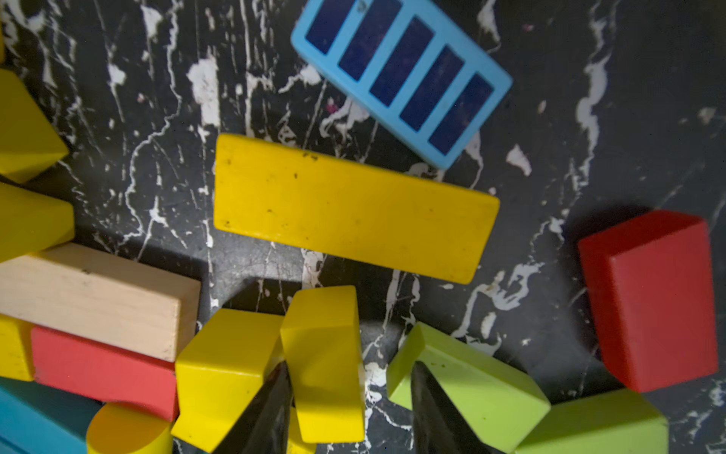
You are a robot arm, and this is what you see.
Is the surface at column 563, row 212 nearer the camera than the surface at column 452, row 78 is? -> No
Is the surface at column 568, row 217 out past 2 inches from the camera? -> Yes
What is the depth value of the surface at column 264, row 368? Answer in inches. -> 3.4 inches
what is distance between the surface at column 452, row 78 and the surface at column 563, row 212
Answer in inches. -> 2.6 inches
Does the gap between the lens and the surface at column 475, row 214 exceed 2 inches? -> Yes
Is the surface at column 256, row 41 nearer than 2 inches to the camera or not? -> No
What is the depth value of the surface at column 207, row 403? Answer in inches. -> 3.5 inches
